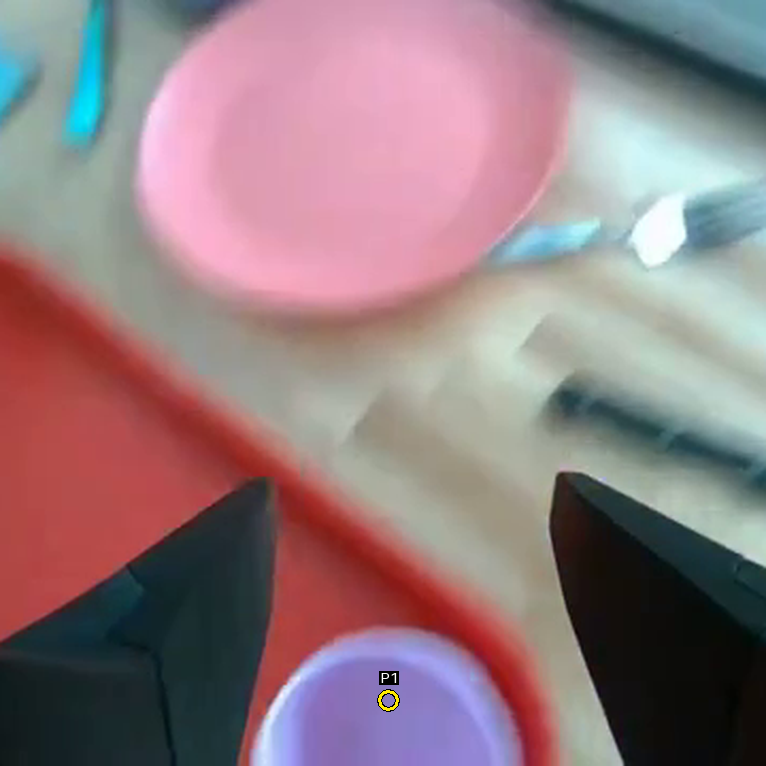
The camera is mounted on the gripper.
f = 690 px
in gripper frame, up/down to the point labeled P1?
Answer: down by 13.7 cm
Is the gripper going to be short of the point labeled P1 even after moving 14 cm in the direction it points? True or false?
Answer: false
